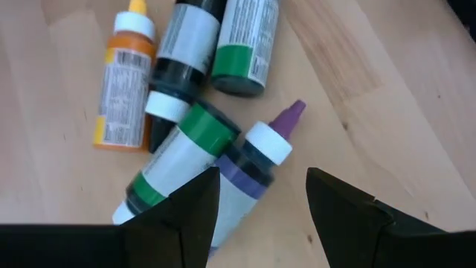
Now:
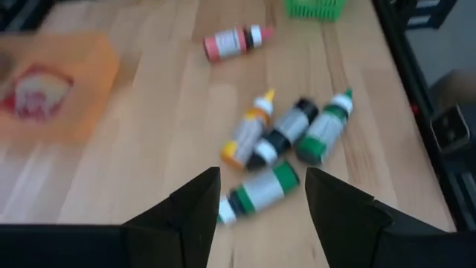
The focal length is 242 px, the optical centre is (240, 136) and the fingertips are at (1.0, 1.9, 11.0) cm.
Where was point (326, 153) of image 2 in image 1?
[264, 63]
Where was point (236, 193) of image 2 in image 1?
[134, 191]
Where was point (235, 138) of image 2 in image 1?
[104, 106]
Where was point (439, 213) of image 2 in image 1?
out of view
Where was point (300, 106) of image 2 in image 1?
[185, 0]
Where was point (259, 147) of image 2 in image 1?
[150, 103]
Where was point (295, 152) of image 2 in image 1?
[214, 84]
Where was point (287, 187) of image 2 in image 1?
[218, 148]
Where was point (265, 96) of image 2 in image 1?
[129, 7]
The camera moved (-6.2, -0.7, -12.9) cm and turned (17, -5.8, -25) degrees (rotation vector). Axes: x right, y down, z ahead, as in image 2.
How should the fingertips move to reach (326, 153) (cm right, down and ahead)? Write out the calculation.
Same point in image 1: (264, 63)
Lens distortion: small
With the camera's turn undone = (264, 63) rotated by (-17, 5.8, 25) degrees = (300, 156)
Disparity in x = 300 - 326 = -26 px
Pixels from centre = 300 - 240 = 60 px
Depth = (focal length * move right - pixels from centre * move ahead) / disparity = (242 * (-6.2) - 60 * (-12.9)) / (-26) = (-1500.4 - (-774)) / (-26) = -726.4 / (-26) = 27.9 cm
Right of the camera ≈ 10.1 cm
Down from the camera ≈ 2.0 cm
Offset = (right, down, depth) - fingertips = (10.1, 2.0, 27.9) - (1.0, 1.9, 11.0) = (9.1, 0.1, 16.9) cm
Between the fingers? no
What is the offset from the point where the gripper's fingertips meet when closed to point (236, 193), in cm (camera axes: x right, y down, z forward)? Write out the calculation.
Same point in image 1: (134, 191)
Lens distortion: small
With the camera's turn undone = (134, 191) rotated by (-17, 5.8, 25) degrees = (124, 218)
Disparity in x = 124 - 236 = -112 px
Pixels from centre = 124 - 240 = -116 px
Depth = (focal length * move right - pixels from centre * move ahead) / disparity = (242 * (-6.2) - (-116) * (-12.9)) / (-112) = (-1500.4 - 1496.4) / (-112) = -2996.8 / (-112) = 26.8 cm
Right of the camera = (x - centre x) * depth / focal length = (236 - 240) * 26.8 / 242 = -0.4 cm
Down from the camera = (y - centre y) * depth / focal length = (193 - 136) * 26.8 / 242 = 6.3 cm
Offset = (right, down, depth) - fingertips = (-0.4, 6.3, 26.8) - (1.0, 1.9, 11.0) = (-1.4, 4.4, 15.8) cm
Between the fingers? no
